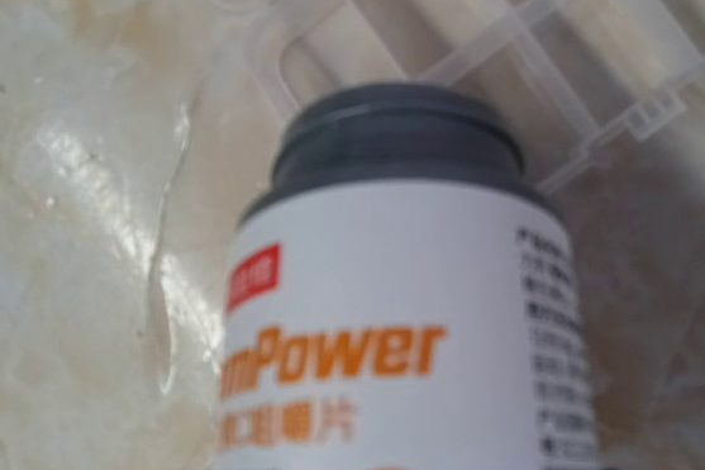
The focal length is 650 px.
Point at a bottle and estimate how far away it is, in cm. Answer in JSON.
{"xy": [403, 336], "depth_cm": 6.7}
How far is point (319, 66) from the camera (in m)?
0.15
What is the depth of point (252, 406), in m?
0.07
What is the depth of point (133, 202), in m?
0.16
